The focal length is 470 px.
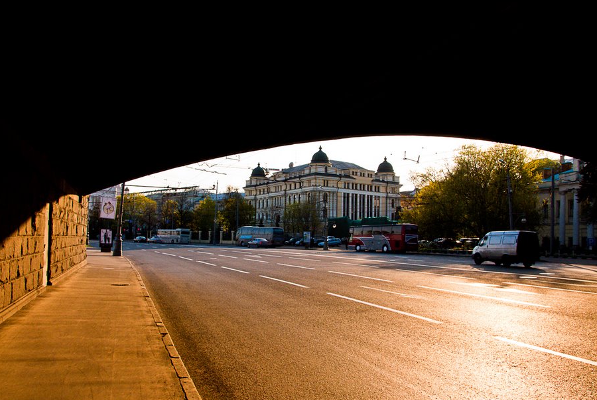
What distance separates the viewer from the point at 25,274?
9808 mm

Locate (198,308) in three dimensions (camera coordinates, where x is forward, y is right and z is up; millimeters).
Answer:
(11465, -2439, -2653)

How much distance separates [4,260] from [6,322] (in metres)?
1.12

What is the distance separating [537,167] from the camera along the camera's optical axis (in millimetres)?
55444

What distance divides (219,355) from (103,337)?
1.93 meters

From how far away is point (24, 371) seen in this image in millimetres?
5384

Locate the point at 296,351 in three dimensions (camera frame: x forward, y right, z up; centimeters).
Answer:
(714, -3, -230)

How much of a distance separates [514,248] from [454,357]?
74.2ft

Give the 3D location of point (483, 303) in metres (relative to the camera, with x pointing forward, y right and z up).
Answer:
(12.18, 4.77, -2.68)

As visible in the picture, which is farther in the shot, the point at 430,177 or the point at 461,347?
the point at 430,177

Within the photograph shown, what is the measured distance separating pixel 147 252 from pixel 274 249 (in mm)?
17931

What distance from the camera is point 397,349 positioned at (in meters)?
7.29

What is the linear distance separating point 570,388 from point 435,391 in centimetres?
161

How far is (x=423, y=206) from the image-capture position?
188ft

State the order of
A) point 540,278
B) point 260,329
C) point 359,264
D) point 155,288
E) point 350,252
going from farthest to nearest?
point 350,252 → point 359,264 → point 540,278 → point 155,288 → point 260,329

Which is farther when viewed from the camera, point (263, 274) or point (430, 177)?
point (430, 177)

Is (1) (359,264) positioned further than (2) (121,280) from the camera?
Yes

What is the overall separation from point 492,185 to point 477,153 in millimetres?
3804

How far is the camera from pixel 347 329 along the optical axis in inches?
349

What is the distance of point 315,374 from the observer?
19.4 feet

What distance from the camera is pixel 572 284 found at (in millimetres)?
17910

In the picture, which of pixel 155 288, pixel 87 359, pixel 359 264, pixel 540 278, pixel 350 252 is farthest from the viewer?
pixel 350 252

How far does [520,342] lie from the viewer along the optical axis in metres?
7.85
